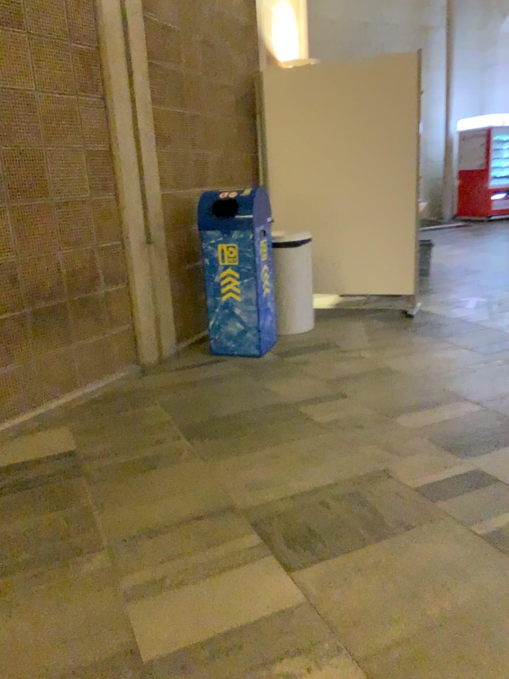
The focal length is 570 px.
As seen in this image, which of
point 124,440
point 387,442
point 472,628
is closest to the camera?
point 472,628

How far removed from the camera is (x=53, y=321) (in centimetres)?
289

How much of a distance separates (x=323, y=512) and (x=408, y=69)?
138 inches

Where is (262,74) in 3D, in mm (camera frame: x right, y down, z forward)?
(74, -2097, 4605)

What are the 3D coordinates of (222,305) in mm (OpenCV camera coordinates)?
(-199, -175, 3666)

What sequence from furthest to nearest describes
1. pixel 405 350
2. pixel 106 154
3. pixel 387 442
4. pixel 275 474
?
pixel 405 350
pixel 106 154
pixel 387 442
pixel 275 474

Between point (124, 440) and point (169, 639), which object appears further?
point (124, 440)

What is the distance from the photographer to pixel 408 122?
14.0ft

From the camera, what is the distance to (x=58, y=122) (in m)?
2.81

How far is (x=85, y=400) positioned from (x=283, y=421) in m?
1.13

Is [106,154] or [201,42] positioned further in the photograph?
[201,42]

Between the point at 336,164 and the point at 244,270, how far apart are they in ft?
4.90

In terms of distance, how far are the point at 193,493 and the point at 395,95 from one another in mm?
3425

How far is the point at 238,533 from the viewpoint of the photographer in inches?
72.1

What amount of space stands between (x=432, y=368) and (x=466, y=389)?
359 millimetres

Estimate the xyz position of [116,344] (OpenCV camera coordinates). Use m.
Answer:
(-0.80, 0.07, 3.30)

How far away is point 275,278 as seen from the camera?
4059mm

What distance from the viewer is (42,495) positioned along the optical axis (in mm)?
2160

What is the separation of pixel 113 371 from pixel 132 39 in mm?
1879

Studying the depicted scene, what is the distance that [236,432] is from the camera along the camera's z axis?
258 centimetres

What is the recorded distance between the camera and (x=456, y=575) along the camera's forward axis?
1575mm

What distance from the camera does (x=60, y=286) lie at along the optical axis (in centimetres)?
292

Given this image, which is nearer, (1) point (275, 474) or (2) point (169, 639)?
(2) point (169, 639)
